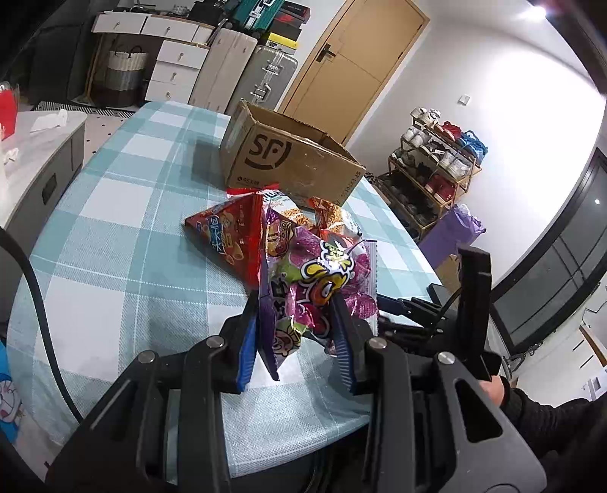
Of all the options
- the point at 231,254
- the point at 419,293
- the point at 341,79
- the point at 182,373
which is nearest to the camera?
the point at 182,373

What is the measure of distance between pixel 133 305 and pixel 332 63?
8.417 feet

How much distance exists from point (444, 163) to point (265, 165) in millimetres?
1597

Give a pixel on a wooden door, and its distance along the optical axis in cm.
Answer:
[353, 64], 191.4 cm

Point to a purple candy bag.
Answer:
(315, 281)

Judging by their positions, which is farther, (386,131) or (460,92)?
(386,131)

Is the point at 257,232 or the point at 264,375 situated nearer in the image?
the point at 264,375

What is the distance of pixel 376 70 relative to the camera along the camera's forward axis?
2004 millimetres

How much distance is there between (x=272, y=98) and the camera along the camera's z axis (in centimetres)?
156.6

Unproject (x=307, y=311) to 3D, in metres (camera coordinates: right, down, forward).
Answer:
(0.005, 0.033, 0.103)

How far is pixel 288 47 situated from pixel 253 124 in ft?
5.770

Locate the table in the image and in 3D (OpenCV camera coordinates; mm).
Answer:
(113, 243), at (-171, 5, 169)

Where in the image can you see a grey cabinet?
(33,163)

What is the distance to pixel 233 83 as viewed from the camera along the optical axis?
54.70 inches

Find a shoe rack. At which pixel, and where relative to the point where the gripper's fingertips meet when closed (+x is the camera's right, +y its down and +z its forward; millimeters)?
(436, 171), offset (1057, -543, 1356)

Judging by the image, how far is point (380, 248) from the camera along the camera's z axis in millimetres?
429

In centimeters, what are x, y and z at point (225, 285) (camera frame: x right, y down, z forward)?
(-6.8, 4.5, 21.3)

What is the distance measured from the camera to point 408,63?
1932 mm

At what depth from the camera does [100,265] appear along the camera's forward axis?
14.8 centimetres

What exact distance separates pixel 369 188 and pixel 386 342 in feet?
2.222

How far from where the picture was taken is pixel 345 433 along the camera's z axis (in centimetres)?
15.3

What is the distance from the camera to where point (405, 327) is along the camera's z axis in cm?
17.3
